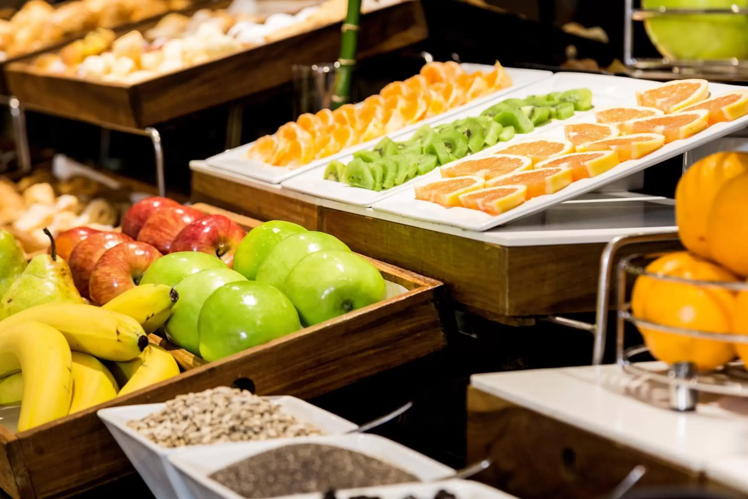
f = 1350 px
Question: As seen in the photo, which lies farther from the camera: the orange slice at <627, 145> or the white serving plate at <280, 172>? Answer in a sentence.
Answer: Between the orange slice at <627, 145> and the white serving plate at <280, 172>, the one lying at greater depth is the white serving plate.

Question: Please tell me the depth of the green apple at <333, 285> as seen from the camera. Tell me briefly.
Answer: The green apple at <333, 285> sits 1.09 metres from the camera.

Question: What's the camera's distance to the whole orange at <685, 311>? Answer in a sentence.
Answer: Seen from the camera, the whole orange at <685, 311> lies at a depth of 0.84 metres.

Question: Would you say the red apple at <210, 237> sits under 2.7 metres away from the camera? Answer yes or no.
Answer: yes

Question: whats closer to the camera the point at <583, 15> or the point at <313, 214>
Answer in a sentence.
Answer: Between the point at <583, 15> and the point at <313, 214>, the one closer to the camera is the point at <313, 214>.

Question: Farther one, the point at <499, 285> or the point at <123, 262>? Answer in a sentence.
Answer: Measured from the camera, the farther of the point at <499, 285> and the point at <123, 262> is the point at <123, 262>.

